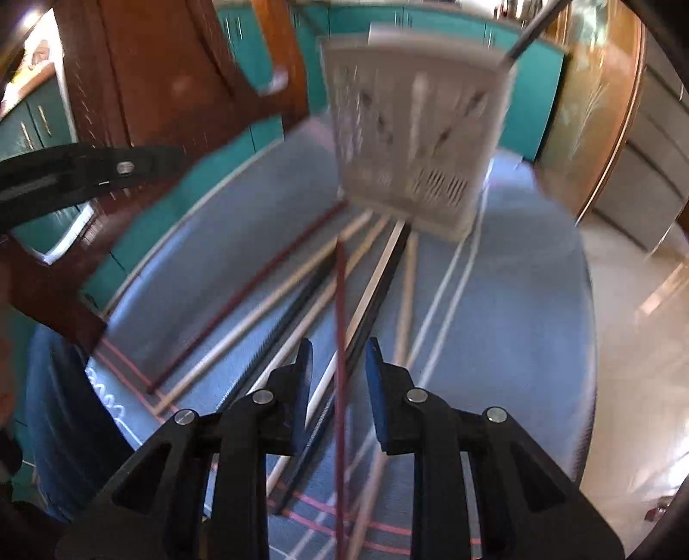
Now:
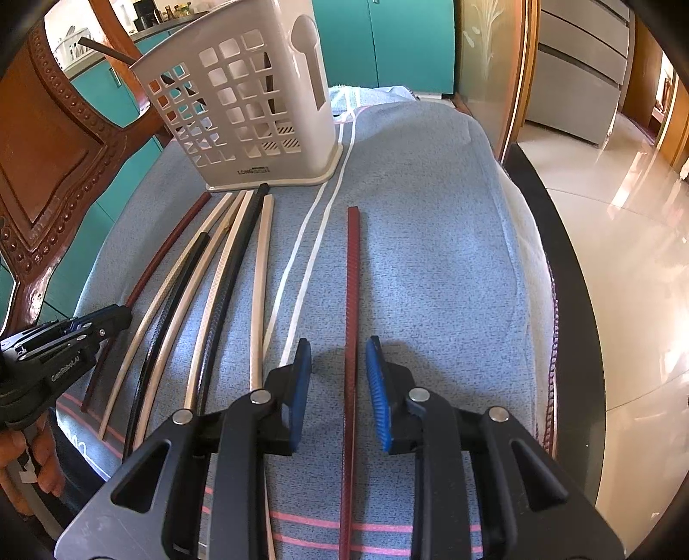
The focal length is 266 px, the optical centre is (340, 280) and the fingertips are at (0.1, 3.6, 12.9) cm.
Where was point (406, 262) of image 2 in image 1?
[520, 342]
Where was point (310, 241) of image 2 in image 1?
[450, 296]
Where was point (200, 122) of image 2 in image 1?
[374, 131]
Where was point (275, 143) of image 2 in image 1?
[440, 188]
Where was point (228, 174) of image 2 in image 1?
[371, 192]
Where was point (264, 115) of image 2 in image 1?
[445, 160]
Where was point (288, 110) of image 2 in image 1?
[472, 169]
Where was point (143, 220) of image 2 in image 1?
[259, 197]
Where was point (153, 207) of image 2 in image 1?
[272, 189]
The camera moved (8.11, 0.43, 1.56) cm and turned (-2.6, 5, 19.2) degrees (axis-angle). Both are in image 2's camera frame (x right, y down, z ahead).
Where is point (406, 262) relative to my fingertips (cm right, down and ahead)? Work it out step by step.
Same point in image 1: (520, 342)
Lens distortion: too large to triangulate
Depth ≈ 14.5 cm
Right of the camera = (x - centre x) × depth / focal length = (406 - 340) × 14.5 / 266 = 3.6 cm
Down from the camera = (y - centre y) × depth / focal length = (262 - 280) × 14.5 / 266 = -1.0 cm
Offset = (right, down, depth) - fingertips = (3.6, -1.0, 14.5) - (0.1, 3.6, 12.9) = (3.5, -4.6, 1.6) cm
If I closed now, would that point be between the fingertips? no
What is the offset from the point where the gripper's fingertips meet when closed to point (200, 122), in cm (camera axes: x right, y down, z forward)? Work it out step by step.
Same point in image 1: (374, 131)
Lens distortion: too large to triangulate
Depth ≈ 15.9 cm
Right of the camera ≈ -11.0 cm
Down from the camera ≈ -12.3 cm
Offset = (right, down, depth) - fingertips = (-11.0, -12.3, 15.9) - (0.1, 3.6, 12.9) = (-11.1, -15.9, 3.0) cm
If I closed now, would that point be between the fingertips? no
